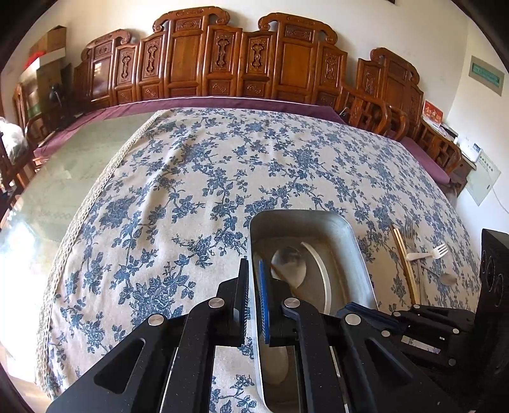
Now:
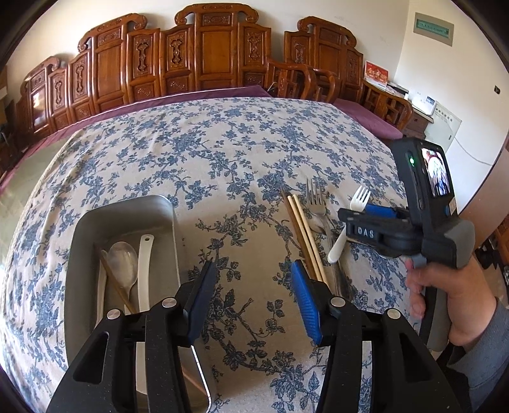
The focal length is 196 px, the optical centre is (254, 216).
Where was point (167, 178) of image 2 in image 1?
[302, 191]
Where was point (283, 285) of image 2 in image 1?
[396, 294]
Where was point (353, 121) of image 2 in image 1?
[419, 165]
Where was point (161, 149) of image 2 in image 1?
[284, 159]
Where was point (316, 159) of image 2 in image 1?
[403, 199]
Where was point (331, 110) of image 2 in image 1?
[403, 151]
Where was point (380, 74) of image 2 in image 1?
[435, 114]
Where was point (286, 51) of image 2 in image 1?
[359, 79]
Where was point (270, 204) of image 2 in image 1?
[384, 233]
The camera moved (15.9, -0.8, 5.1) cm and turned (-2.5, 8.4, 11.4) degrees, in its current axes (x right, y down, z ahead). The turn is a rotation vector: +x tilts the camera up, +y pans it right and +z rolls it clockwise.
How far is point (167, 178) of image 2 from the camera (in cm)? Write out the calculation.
In image 1: (302, 191)
Lens distortion: too large to triangulate
Depth by eye ≈ 28.0 cm
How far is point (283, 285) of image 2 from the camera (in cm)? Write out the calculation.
In image 1: (396, 294)
Lens distortion: too large to triangulate
Depth by eye ≈ 19.1 cm
